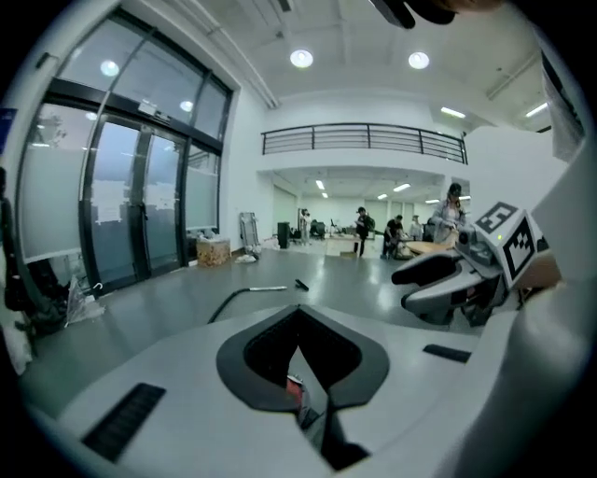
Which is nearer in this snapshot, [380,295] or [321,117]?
[380,295]

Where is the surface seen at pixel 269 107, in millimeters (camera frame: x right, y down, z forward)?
(-934, -4378, 3750)

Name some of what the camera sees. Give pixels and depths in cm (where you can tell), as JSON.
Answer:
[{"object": "wand", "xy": [266, 288], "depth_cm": 184.5}, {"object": "vacuum", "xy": [295, 386]}]

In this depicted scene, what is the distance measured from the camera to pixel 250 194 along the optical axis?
381.8cm

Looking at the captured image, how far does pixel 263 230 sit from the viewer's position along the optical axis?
471.8 centimetres

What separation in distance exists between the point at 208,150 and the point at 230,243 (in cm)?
220.2

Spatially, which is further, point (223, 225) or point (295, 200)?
point (295, 200)

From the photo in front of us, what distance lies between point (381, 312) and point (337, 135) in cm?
411.9

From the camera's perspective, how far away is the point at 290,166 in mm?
3658

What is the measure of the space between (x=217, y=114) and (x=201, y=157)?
1311mm

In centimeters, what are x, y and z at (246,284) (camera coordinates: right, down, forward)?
(-73.8, 68.9, 197.1)

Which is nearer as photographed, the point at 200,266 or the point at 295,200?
the point at 200,266

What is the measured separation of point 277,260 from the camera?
308.8 centimetres

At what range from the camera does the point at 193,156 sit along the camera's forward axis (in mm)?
2248

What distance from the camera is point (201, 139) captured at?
2.215 meters

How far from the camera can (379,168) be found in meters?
3.159

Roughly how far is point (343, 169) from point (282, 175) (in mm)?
2219

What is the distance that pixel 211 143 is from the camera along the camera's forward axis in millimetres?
2482
